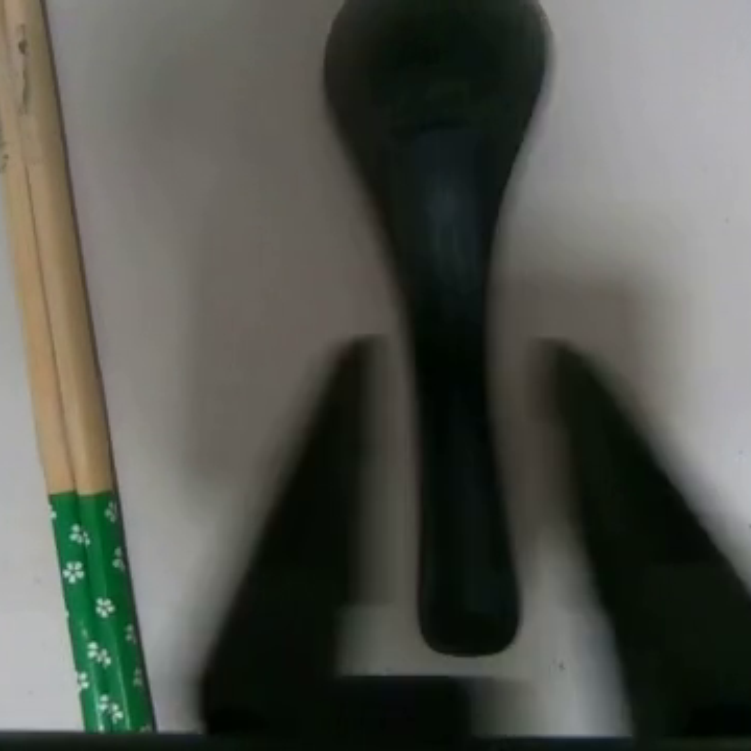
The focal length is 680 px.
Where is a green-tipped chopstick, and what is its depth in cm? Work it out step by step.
Location: (13, 53)
Edges: (27, 371), (95, 360)
Span in pixels = sqrt((95 - 27)^2 + (371 - 360)^2) = 69 px
Real span: about 1.6 cm
Distance = focal length * real span / span in pixels = 680 * 1.6 / 69 = 15.8 cm
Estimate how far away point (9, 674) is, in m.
0.167
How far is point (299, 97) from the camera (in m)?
0.156
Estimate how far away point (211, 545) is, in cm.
16.9
